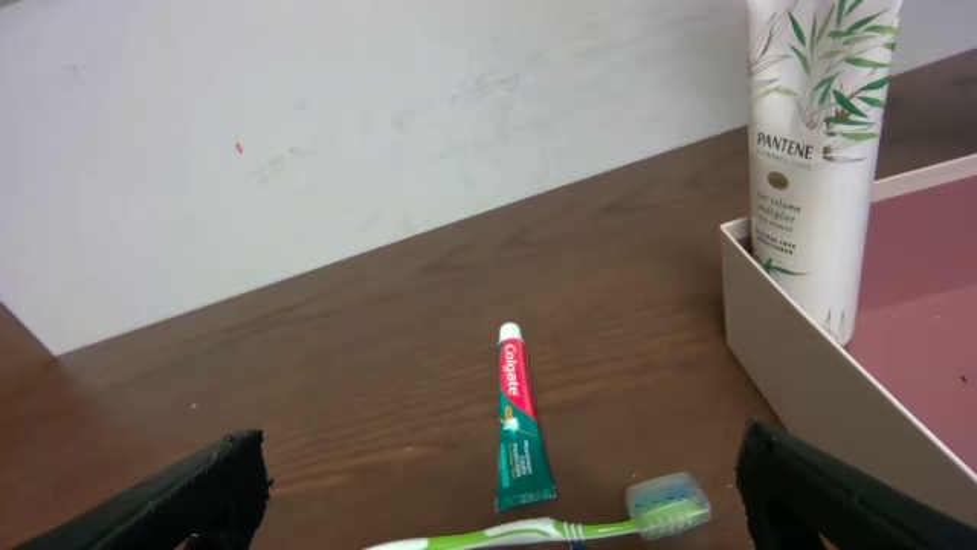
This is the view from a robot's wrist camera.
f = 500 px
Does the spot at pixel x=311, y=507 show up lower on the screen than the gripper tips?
yes

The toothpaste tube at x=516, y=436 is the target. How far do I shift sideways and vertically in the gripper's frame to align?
right by 0.6 in, down by 5.7 in

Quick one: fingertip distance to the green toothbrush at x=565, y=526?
7.1 in

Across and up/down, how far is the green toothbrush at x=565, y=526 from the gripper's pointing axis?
right by 1.5 in, down by 5.9 in

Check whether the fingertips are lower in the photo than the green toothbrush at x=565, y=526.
no

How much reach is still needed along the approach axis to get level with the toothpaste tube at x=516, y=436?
6.0 in

